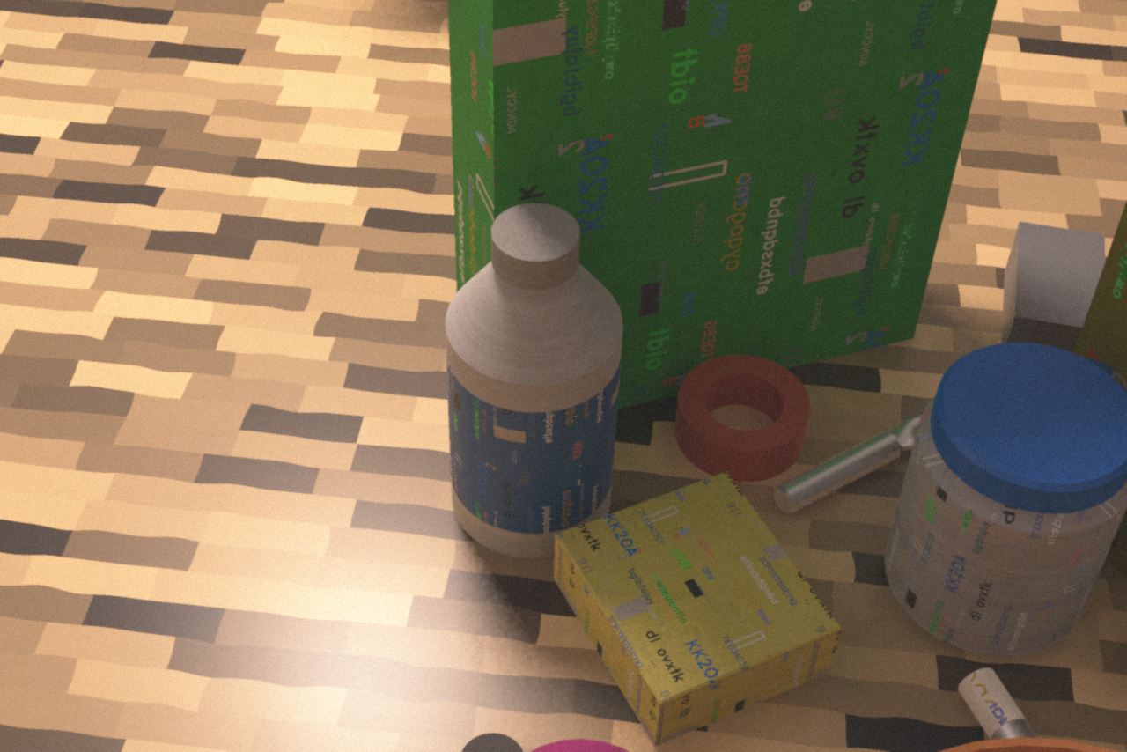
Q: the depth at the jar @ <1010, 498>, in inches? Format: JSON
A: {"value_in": 21}
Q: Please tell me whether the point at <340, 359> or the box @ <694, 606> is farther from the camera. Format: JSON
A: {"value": "point at <340, 359>"}
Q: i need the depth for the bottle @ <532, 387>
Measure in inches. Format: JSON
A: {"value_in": 22}
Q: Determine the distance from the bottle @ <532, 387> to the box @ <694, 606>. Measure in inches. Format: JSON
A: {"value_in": 4}
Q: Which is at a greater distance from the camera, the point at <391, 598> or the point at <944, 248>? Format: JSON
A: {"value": "point at <944, 248>"}
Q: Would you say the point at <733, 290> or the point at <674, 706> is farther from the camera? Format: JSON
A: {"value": "point at <733, 290>"}
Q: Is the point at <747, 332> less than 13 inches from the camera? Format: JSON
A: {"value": false}
